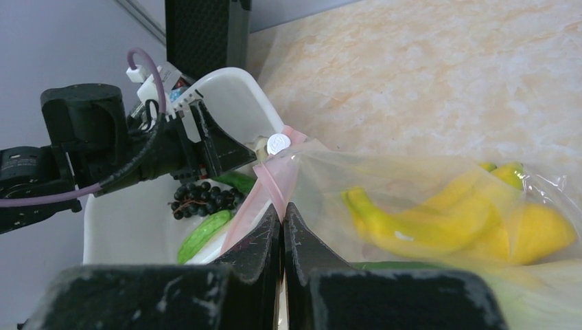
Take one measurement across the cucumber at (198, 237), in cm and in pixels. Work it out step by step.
Actual span ~ 11.6 cm
Edges: (177, 259), (226, 210)
Span in the image = sqrt((226 - 177)**2 + (259 - 210)**2) = 69 px
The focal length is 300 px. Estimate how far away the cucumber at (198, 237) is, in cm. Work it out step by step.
Depth = focal length * actual span / span in the image = 300 * 11.6 / 69 = 50.4 cm
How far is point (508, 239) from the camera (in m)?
0.28
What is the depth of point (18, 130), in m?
0.63
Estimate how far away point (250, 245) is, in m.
0.09
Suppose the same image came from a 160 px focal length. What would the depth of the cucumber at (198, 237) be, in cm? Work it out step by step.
Depth = focal length * actual span / span in the image = 160 * 11.6 / 69 = 26.9 cm
